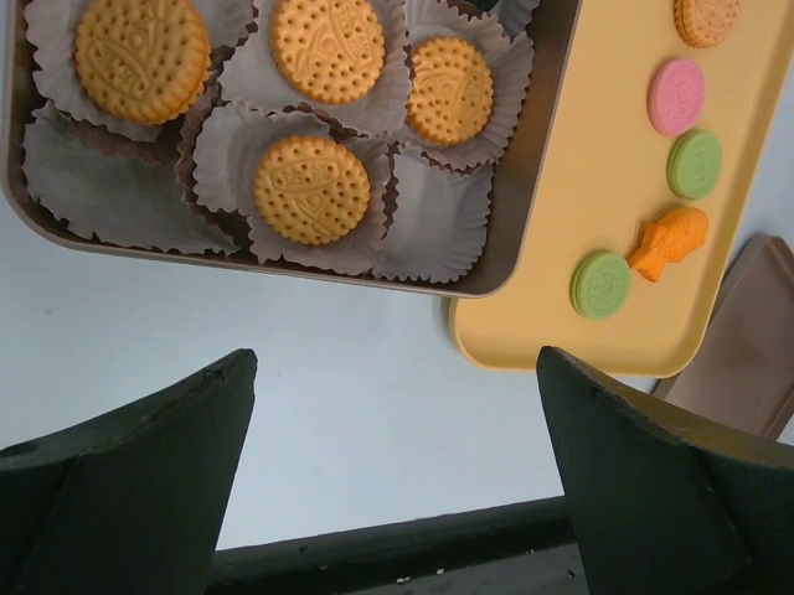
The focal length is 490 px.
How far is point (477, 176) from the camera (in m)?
0.24
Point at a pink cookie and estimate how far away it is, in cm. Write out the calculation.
Position in the image: (676, 93)
Edge pixels: (676, 58), (676, 134)
Apparent span = 134 - 58 = 76 px
Actual span ~ 4.4 cm
Distance = focal length * actual span / apparent span = 490 * 4.4 / 76 = 28.4 cm
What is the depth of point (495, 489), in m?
0.33
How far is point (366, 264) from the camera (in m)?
0.21
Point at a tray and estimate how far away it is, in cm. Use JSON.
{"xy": [602, 180], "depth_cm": 29.6}
